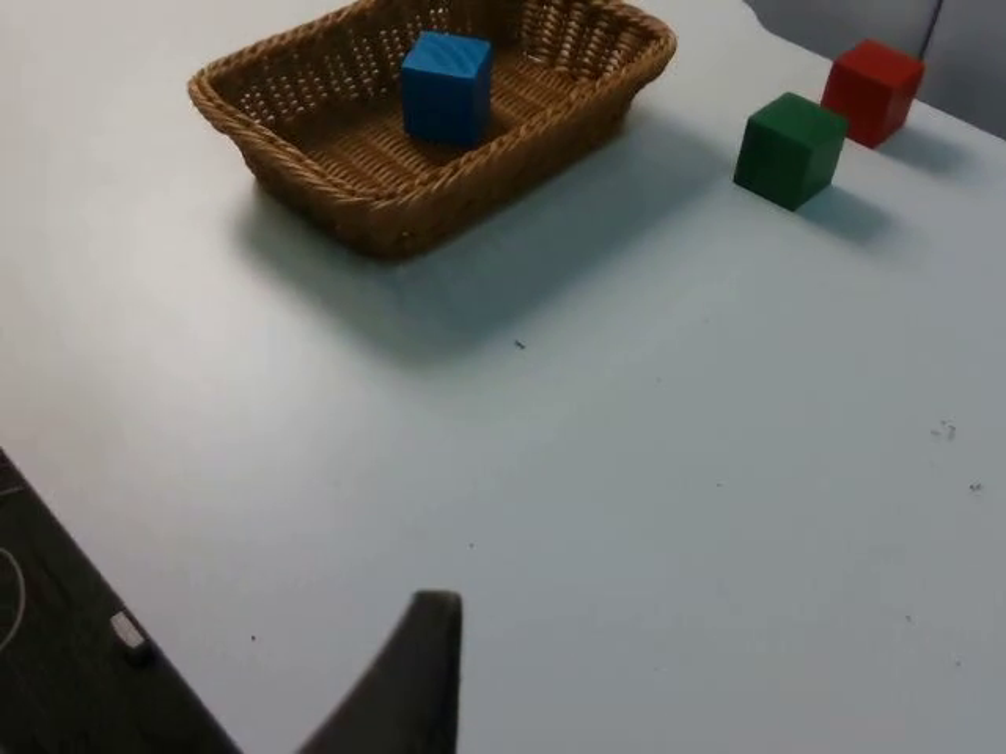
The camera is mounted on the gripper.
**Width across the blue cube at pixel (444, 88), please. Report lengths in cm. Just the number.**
6.0

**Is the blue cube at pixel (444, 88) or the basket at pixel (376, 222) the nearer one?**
basket

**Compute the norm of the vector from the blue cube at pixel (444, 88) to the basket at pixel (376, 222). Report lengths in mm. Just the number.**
145

